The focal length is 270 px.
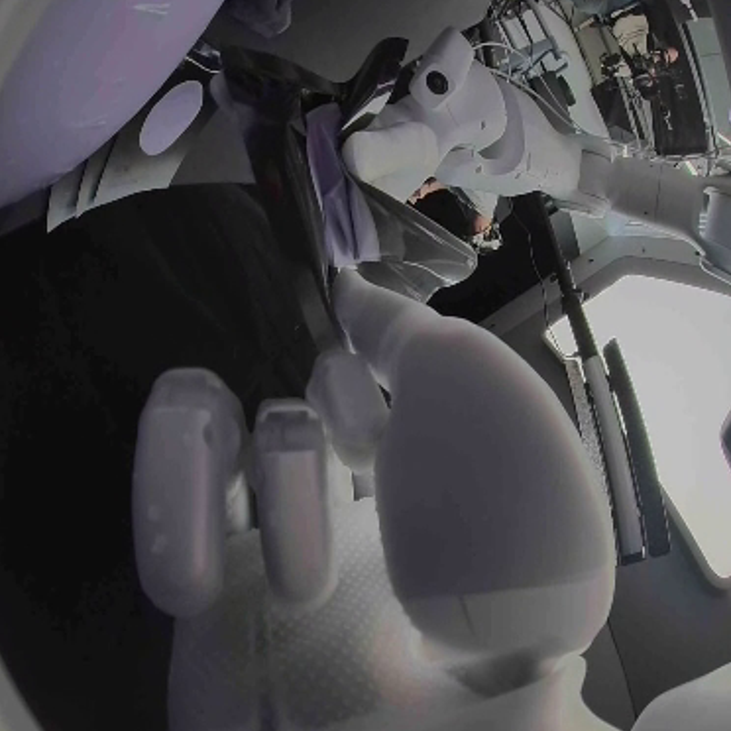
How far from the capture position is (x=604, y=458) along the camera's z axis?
362mm

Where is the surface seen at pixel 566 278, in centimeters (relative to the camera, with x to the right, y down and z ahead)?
(49.4, -18.0, 52.3)

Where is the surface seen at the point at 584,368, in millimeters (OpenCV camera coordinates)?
(476, 2, 453)

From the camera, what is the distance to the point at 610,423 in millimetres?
373

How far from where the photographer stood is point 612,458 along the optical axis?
1.138ft

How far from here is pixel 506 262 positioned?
2.442m

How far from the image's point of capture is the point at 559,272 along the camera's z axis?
0.532m

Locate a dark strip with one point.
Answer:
(299, 199)

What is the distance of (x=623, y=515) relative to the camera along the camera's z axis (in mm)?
290

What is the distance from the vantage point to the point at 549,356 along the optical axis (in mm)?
1811

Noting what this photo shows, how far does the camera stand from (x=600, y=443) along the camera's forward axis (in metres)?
0.379
